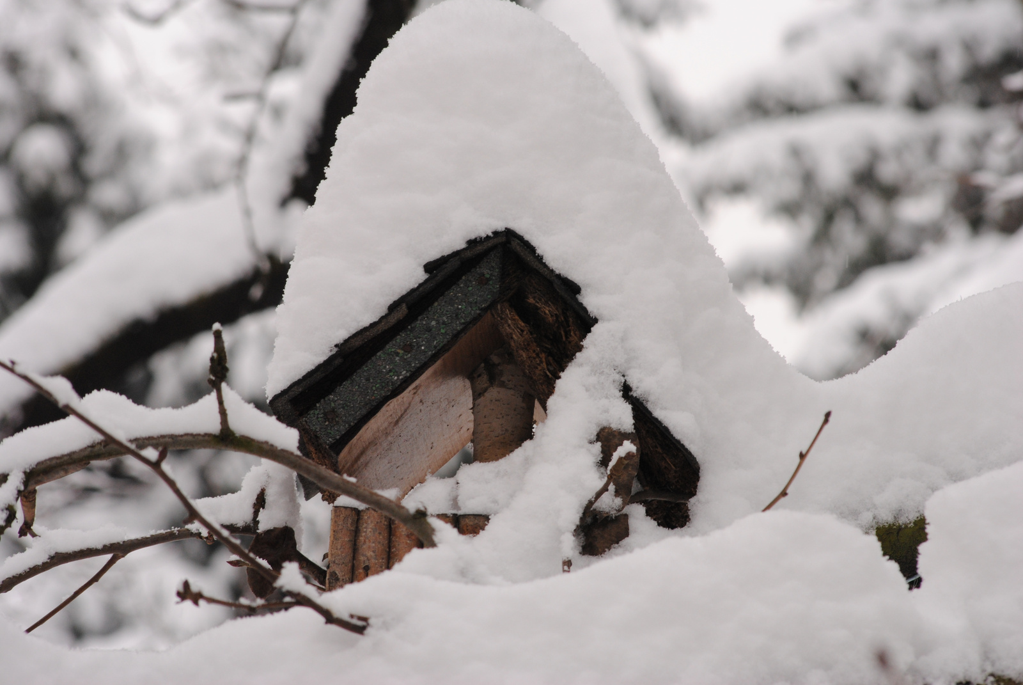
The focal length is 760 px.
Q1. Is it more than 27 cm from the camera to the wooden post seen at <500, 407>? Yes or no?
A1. Yes

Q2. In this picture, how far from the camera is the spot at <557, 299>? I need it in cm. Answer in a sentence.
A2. The camera is separated from the spot at <557, 299> by 54 cm.

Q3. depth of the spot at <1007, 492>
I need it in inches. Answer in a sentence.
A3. The distance between the lens and the spot at <1007, 492> is 15 in.

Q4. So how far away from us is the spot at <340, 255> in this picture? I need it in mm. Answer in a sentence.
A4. The spot at <340, 255> lies at roughly 536 mm from the camera.

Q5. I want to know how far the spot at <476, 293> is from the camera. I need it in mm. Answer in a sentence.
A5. In camera coordinates, the spot at <476, 293> has a depth of 541 mm.

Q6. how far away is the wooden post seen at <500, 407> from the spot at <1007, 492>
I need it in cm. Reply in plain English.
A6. Straight-line distance, the spot at <1007, 492> to the wooden post seen at <500, 407>: 37 cm.

